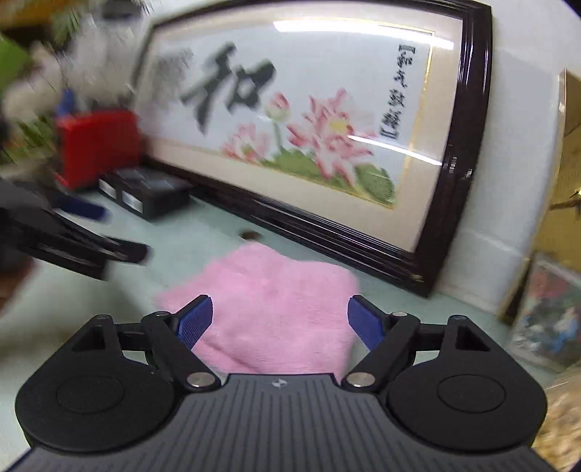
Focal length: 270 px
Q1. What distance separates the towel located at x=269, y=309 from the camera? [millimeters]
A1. 241 mm or so.

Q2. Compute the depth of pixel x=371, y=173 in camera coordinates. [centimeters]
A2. Pixel x=371, y=173 sits about 35.3 cm away.

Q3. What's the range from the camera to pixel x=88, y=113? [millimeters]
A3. It's 410 mm away.

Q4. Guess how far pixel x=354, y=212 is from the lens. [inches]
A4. 14.7 in, roughly.

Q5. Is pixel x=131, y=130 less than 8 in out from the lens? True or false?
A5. False

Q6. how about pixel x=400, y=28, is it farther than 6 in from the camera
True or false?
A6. True

